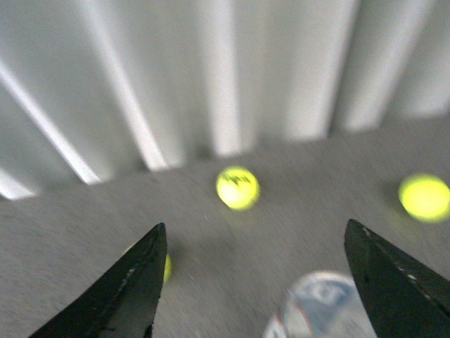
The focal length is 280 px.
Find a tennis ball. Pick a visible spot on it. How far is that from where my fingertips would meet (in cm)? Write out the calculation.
Where the fingertips would meet: at (249, 232), depth ≈ 10.2 cm
Tennis ball: at (236, 184), depth ≈ 47.7 cm
Ahead = object depth - fingertip depth = 47.7 - 10.2 = 37.5 cm
Right of the fingertips ≈ 1.1 cm
Down from the fingertips ≈ -0.2 cm
Total distance = √(ahead² + right² + down²) = √(37.5² + 1.1² + (-0.2)²) = 37.5 cm
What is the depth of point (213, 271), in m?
0.44
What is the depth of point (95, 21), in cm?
35.2
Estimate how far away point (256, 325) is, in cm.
38.5
